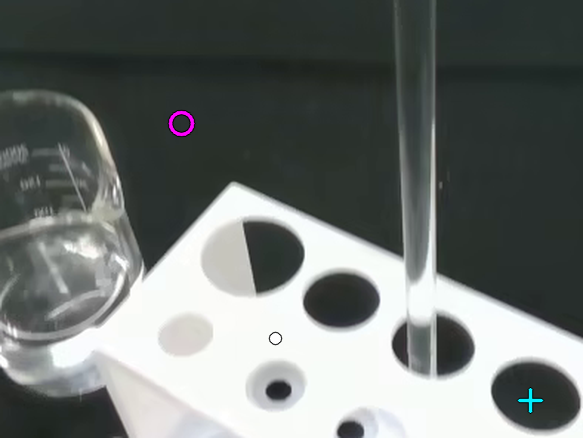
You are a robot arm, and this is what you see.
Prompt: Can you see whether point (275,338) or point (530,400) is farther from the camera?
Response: point (530,400)

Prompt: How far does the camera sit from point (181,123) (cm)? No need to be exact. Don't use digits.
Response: forty-three centimetres

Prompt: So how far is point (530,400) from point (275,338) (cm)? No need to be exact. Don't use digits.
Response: twelve centimetres

